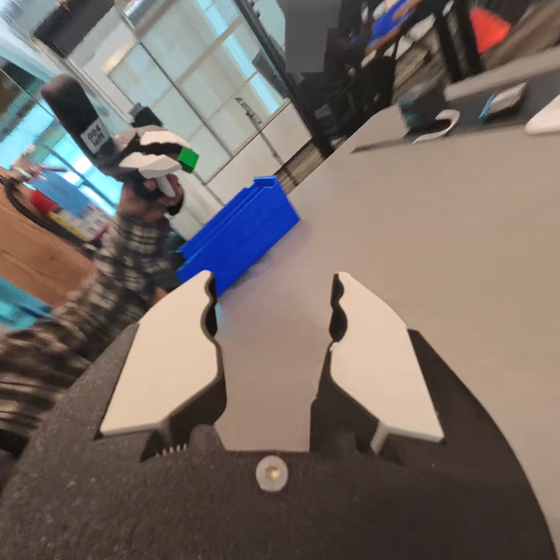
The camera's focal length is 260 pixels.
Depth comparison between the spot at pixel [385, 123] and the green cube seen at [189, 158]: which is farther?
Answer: the spot at pixel [385, 123]
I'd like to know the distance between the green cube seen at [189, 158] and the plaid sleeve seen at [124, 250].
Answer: 8.4 inches
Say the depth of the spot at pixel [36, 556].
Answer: 1.5 inches
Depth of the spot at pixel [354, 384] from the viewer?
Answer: 2.8 inches
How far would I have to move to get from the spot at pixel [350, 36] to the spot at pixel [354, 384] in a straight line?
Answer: 108.2 inches
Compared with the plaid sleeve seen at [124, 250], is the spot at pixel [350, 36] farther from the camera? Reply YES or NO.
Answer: YES
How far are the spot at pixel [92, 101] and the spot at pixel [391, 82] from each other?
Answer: 148.3 inches
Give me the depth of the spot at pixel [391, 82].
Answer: 91.2 inches
